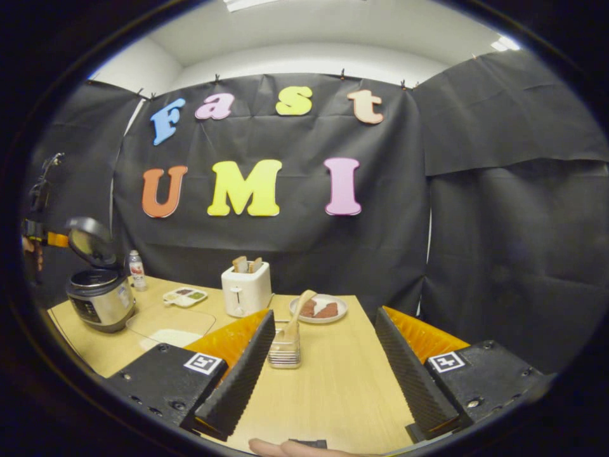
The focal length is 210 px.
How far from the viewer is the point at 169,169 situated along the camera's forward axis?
3.023 ft

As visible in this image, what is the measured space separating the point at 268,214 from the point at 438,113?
107.5 centimetres

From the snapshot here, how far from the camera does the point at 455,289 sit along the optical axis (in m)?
0.707

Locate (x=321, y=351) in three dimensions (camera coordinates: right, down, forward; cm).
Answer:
(3.6, 35.8, 43.5)

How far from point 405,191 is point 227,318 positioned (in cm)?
100.2

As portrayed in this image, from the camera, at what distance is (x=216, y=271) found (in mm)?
948

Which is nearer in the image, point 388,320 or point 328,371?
point 388,320

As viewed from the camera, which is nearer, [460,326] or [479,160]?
[479,160]

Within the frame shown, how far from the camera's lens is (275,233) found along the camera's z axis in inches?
37.72

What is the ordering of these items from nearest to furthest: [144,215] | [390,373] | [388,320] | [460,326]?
[388,320] → [390,373] → [460,326] → [144,215]

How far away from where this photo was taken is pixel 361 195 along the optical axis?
3.144ft

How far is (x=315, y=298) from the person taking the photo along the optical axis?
77.3 cm

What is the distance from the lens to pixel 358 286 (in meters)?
0.969

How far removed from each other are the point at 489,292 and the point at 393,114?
1117 mm

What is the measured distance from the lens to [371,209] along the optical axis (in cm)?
96.3

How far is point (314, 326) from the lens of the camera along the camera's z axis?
571 millimetres

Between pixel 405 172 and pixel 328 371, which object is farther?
pixel 405 172

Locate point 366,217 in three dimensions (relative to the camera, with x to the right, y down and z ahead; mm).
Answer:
(304, -62, 965)

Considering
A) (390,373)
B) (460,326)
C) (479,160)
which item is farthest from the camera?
(460,326)

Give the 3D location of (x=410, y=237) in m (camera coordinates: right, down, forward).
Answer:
(0.531, 0.047, 0.928)

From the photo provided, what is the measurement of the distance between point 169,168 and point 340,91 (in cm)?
108.9

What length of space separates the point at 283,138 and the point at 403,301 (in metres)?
1.176

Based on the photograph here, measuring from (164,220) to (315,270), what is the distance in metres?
0.862
